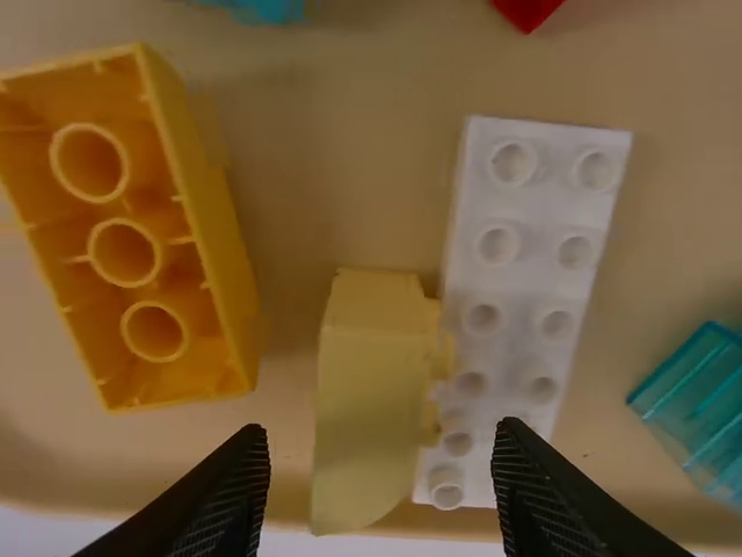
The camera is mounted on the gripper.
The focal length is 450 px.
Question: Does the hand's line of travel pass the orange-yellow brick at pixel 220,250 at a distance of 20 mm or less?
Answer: no

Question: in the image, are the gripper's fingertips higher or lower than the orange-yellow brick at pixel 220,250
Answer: lower

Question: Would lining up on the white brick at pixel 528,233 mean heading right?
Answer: yes

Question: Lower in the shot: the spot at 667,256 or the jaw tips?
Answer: the jaw tips

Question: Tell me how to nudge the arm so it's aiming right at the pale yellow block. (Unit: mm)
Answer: 3 mm to the left / 16 mm up

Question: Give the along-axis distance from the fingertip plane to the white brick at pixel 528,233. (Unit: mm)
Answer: 25 mm

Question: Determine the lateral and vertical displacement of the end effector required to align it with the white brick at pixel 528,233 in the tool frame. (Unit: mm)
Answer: 32 mm to the right / 38 mm up

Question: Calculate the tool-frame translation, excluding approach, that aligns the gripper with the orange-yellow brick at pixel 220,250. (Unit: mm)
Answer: 32 mm to the left / 39 mm up

